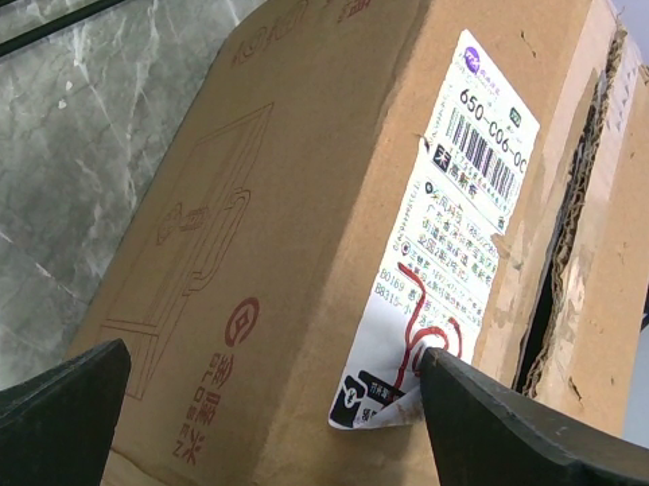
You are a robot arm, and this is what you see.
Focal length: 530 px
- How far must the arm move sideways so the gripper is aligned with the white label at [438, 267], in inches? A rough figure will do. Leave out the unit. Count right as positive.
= 2
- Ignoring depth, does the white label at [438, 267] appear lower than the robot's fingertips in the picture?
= no
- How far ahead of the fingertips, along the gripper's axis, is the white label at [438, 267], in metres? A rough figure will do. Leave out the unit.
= 0.02
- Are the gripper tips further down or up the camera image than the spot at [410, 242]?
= down
